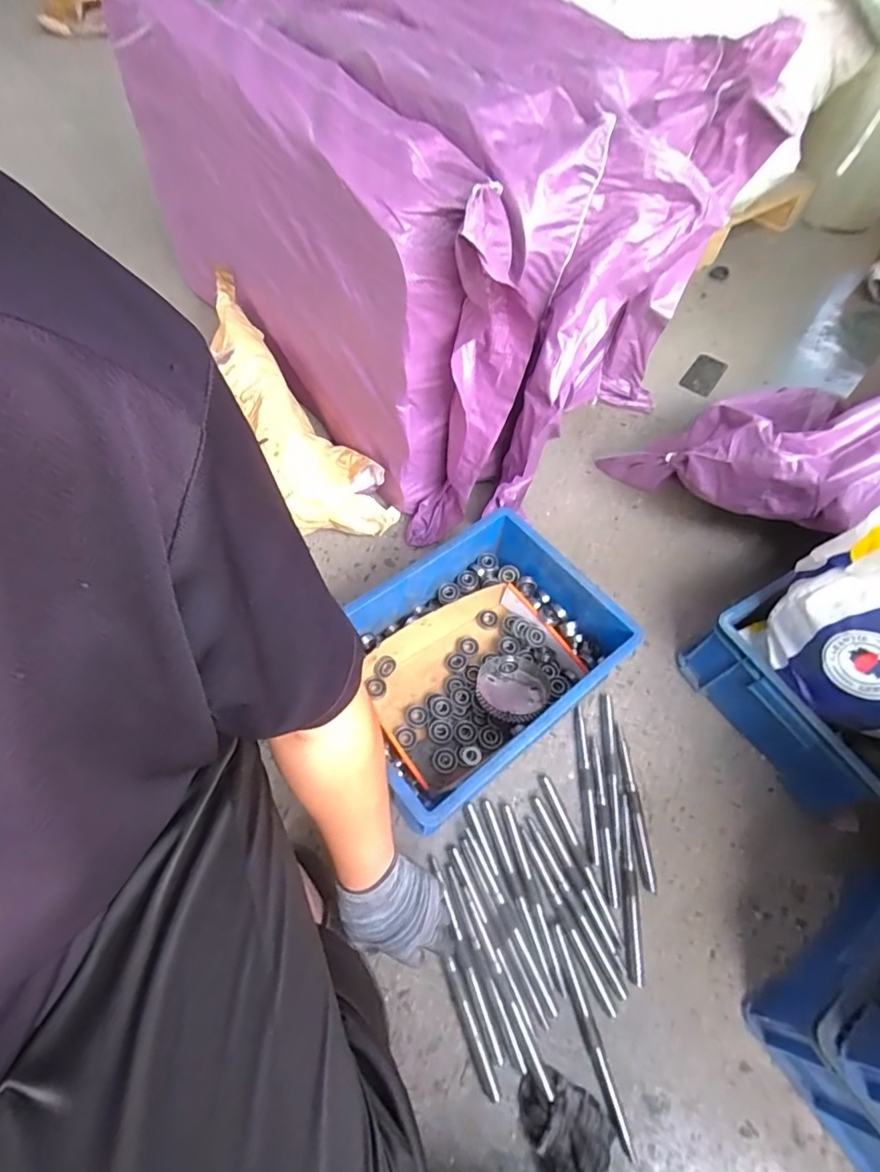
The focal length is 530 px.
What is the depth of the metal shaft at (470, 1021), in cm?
61.1
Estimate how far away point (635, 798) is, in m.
0.749
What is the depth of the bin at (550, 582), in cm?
78.2
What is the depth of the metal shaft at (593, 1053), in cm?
61.5
